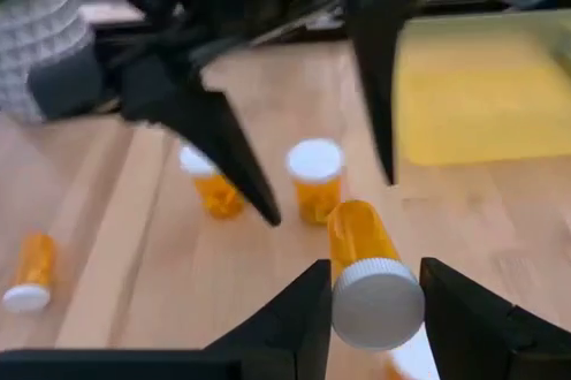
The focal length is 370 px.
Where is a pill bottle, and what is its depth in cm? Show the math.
Position in the image: (317, 154)
Edge pixels: (315, 138), (315, 223)
Apparent size = 223 - 138 = 85 px
True size ~ 7.4 cm
Distance from the camera = focal length * true size / apparent size = 370 * 7.4 / 85 = 32.2 cm
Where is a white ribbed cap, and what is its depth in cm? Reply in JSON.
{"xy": [413, 363], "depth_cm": 19.7}
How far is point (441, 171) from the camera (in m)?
0.374
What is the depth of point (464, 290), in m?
0.082
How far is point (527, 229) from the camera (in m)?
0.326
